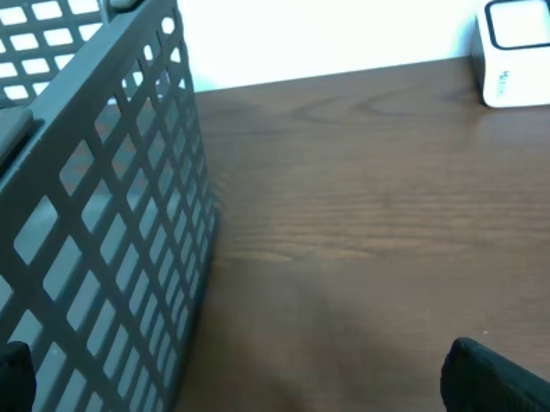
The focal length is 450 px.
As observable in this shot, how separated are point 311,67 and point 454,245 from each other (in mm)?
360

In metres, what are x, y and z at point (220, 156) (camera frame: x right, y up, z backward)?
(-0.069, 0.062, -0.563)

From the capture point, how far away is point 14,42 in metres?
0.39

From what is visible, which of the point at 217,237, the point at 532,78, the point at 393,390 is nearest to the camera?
the point at 393,390

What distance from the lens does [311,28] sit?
62.7cm

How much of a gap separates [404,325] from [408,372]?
0.130 ft

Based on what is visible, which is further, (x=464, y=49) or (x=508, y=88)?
(x=464, y=49)

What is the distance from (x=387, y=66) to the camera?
66.2 centimetres

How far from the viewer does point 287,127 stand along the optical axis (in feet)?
1.93

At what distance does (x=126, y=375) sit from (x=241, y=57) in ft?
1.71

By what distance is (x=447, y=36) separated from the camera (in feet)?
2.07

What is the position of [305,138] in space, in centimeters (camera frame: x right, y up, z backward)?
(3.7, 8.4, -56.6)

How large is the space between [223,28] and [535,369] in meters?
0.54

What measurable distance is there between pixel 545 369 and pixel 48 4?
1.593 feet

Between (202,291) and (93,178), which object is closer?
(93,178)

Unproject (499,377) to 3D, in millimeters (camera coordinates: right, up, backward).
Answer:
(42, -33, -89)

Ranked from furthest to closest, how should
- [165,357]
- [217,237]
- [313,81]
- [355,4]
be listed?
[313,81], [355,4], [217,237], [165,357]

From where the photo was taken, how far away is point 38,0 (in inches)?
14.13

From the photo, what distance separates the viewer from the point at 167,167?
0.29m

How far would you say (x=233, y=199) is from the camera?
0.50 metres

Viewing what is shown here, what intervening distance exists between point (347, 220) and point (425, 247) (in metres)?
0.08

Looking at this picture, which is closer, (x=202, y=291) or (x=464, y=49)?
(x=202, y=291)

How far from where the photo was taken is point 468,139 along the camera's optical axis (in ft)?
1.71
